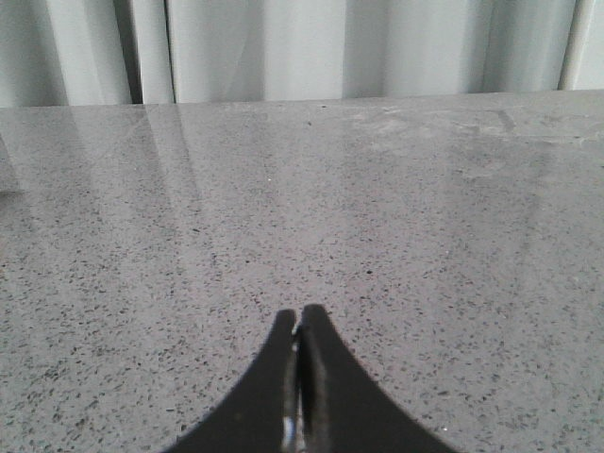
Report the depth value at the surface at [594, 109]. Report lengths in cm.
55.2 cm.

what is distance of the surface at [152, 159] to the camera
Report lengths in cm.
45.1 cm.

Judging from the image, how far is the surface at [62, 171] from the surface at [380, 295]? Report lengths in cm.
32.6 cm.

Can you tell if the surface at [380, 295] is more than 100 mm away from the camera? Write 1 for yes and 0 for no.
1

